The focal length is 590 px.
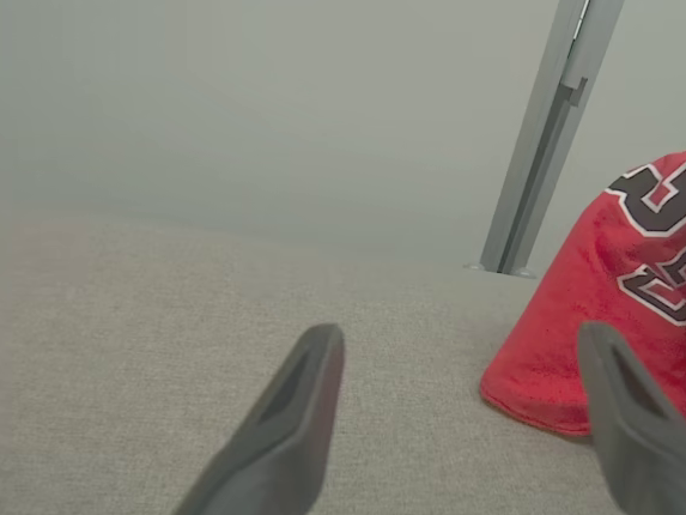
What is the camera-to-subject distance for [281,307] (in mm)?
354

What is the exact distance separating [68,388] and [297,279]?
151mm

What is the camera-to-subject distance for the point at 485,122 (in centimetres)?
68.7

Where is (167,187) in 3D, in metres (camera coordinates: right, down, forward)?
(-0.195, -0.078, 0.731)

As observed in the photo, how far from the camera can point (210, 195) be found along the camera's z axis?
735mm

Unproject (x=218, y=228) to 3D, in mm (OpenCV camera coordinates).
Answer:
(-144, -33, 752)

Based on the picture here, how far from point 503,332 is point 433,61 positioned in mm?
396

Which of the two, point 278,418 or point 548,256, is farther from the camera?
point 548,256

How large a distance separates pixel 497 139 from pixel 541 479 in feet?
1.701

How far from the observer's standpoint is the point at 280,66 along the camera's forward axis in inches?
26.23

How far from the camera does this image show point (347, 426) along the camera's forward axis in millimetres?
266

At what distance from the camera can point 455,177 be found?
71.9cm

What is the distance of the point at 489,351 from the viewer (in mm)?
338

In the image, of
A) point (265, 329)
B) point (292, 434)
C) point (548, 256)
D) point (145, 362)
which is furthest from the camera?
point (548, 256)

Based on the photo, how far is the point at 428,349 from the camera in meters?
0.332

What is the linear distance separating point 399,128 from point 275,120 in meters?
0.136

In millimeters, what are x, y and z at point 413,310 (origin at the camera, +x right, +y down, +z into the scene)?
(45, 34, 372)

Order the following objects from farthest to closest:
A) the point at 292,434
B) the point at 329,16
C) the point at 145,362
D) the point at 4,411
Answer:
the point at 329,16, the point at 145,362, the point at 4,411, the point at 292,434

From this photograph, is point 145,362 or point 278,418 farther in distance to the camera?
point 145,362

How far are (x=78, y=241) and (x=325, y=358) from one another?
0.344 meters

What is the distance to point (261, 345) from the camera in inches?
12.48

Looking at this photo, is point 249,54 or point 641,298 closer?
point 641,298

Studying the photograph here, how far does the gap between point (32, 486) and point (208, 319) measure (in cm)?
12.3
